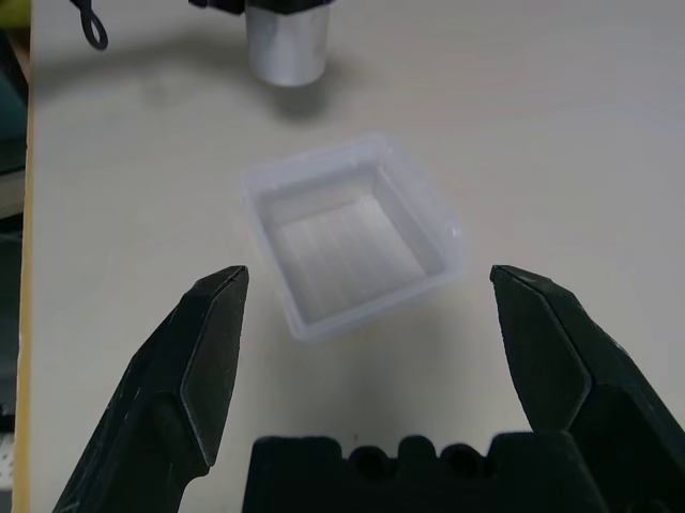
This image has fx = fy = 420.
[request] How much deeper does the point at (239, 119) sit in the image than the point at (604, 239)?
1. 1.9 inches
2. 3.6 inches
[reply] 2. 3.6 inches
[request] What depth would a depth sensor at the camera report for the point at (80, 320)?
1. 16.9 inches
2. 8.8 inches
3. 61.1 inches
4. 32.1 inches
[reply] 2. 8.8 inches
[request] Is the point at (653, 264) nearer to the camera than the point at (406, 425), or the other way round?
1. the point at (653, 264)
2. the point at (406, 425)
[reply] 2. the point at (406, 425)
